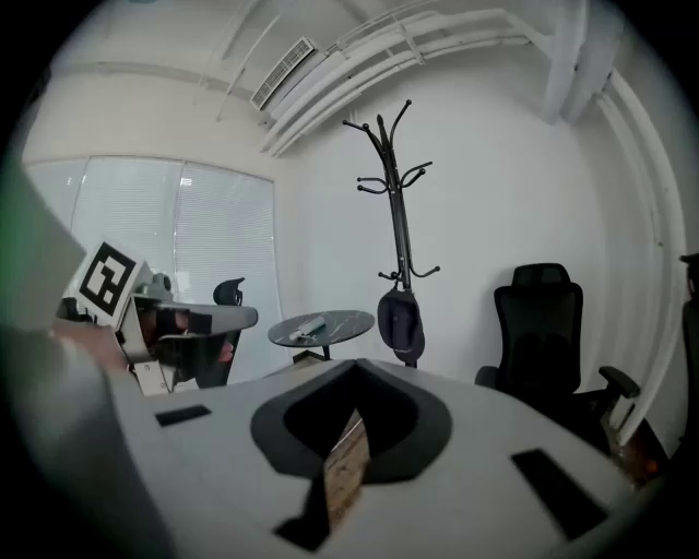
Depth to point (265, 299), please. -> 1747 millimetres.
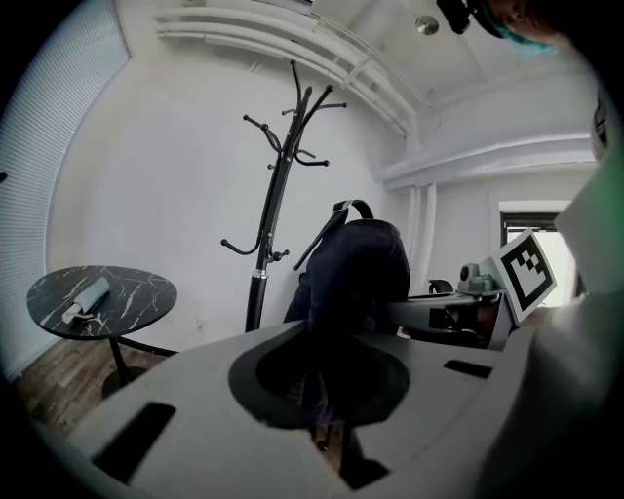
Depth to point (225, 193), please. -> 888 millimetres.
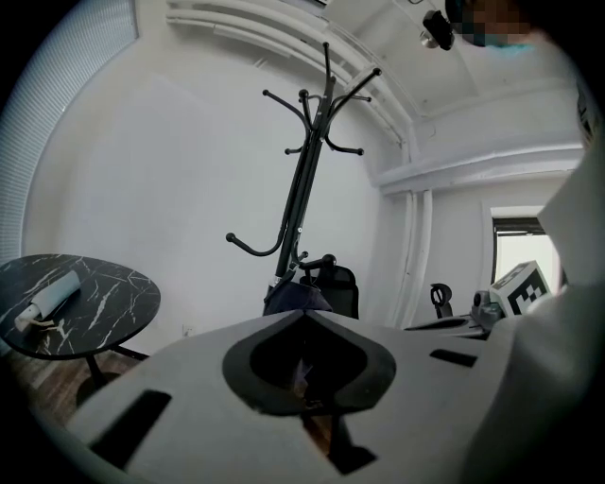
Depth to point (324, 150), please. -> 1132 millimetres.
